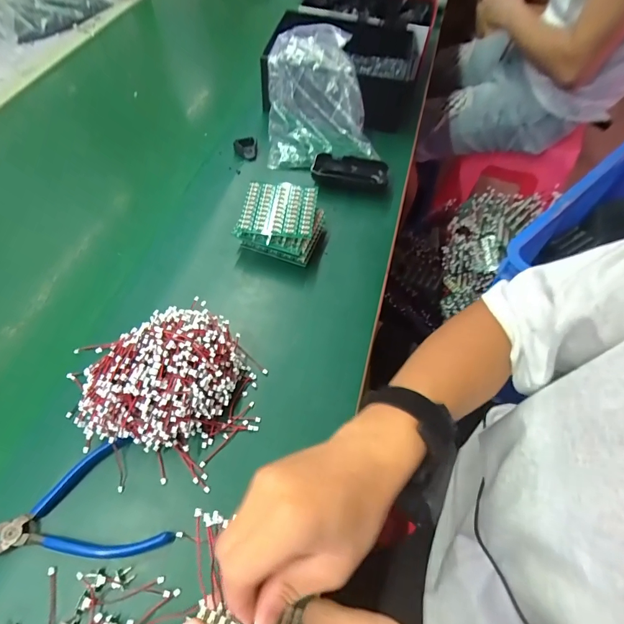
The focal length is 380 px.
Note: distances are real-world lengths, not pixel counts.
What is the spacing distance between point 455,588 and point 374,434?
277 millimetres

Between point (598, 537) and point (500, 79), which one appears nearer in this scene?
point (598, 537)

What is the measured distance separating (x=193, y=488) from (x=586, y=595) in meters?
0.300

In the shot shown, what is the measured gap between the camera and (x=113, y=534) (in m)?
0.323

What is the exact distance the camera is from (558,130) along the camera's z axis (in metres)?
1.125

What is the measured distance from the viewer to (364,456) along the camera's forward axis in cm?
24.3

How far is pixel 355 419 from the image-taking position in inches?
10.96

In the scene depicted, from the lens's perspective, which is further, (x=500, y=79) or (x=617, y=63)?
(x=500, y=79)

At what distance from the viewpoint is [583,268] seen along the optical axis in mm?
301

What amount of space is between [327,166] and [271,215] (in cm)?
17.2

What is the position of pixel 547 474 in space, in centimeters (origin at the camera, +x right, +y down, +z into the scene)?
(17.9, 12.4, 29.4)

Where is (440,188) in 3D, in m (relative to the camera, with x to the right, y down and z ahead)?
(0.489, -0.469, 1.470)

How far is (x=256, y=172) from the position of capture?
58.3cm

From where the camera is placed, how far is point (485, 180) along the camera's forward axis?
162.7 cm

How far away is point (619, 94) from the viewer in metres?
1.029

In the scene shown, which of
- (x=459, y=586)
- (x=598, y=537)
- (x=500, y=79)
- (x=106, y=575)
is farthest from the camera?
(x=500, y=79)

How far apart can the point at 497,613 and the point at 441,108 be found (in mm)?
1136

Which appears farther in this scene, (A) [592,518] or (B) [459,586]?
(B) [459,586]

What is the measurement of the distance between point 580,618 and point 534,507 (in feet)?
0.222

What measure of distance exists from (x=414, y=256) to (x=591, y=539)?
711 mm

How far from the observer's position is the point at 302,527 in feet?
0.652

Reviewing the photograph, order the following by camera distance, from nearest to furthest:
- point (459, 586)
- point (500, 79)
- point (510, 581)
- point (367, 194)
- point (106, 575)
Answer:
point (106, 575) → point (510, 581) → point (459, 586) → point (367, 194) → point (500, 79)

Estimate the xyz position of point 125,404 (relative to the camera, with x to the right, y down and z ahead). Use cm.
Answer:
(-16.5, 8.2, 33.9)
